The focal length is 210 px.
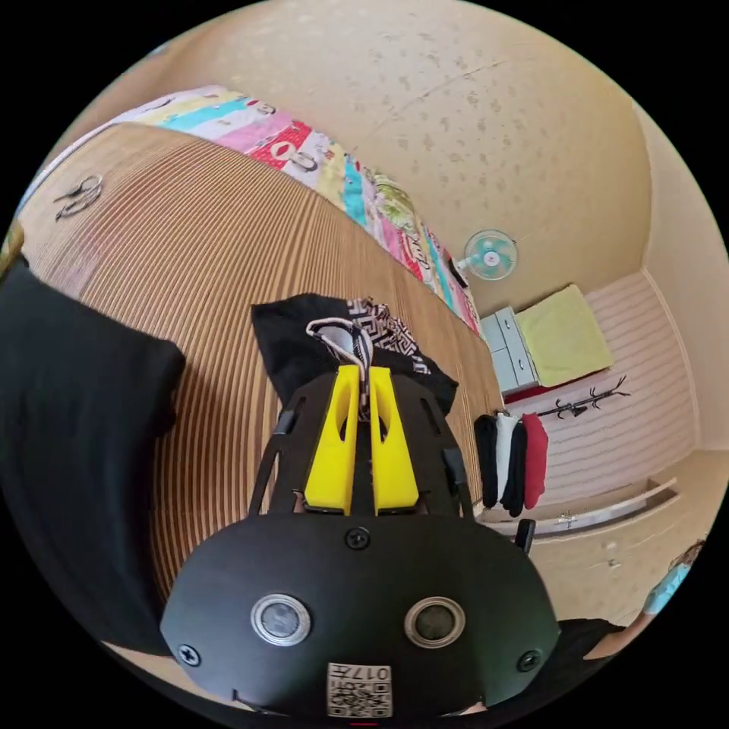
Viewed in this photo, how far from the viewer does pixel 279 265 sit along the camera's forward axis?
0.989ft

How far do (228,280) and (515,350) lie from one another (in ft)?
7.684

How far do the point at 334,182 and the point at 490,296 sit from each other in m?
1.925

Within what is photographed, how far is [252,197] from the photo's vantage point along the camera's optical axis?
0.959 feet

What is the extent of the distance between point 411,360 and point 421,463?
0.397 m

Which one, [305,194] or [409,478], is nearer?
[409,478]

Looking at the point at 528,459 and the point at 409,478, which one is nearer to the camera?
the point at 409,478

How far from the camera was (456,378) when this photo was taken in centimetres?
69.8

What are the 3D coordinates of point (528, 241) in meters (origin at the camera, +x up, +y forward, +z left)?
(1.046, 1.242, -1.313)

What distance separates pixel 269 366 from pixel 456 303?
105.9 cm

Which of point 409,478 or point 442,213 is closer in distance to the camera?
point 409,478

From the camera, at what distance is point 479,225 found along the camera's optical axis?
1.196 meters

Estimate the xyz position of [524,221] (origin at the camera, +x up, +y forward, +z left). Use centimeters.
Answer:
(110.3, 108.9, -116.7)

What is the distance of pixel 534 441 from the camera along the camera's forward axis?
0.598m

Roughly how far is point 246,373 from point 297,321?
0.320ft

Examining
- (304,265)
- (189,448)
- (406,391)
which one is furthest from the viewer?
(304,265)

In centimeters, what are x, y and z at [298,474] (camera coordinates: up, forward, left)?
(-3.6, 6.7, 2.3)

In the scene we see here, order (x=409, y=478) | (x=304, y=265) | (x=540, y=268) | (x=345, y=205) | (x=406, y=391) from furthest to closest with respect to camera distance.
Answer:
(x=540, y=268) → (x=345, y=205) → (x=304, y=265) → (x=406, y=391) → (x=409, y=478)

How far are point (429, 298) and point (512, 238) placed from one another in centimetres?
127.8

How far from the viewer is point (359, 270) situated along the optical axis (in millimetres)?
469

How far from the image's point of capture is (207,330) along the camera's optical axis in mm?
198

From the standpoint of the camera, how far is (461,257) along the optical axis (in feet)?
4.787

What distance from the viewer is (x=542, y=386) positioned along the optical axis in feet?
5.826
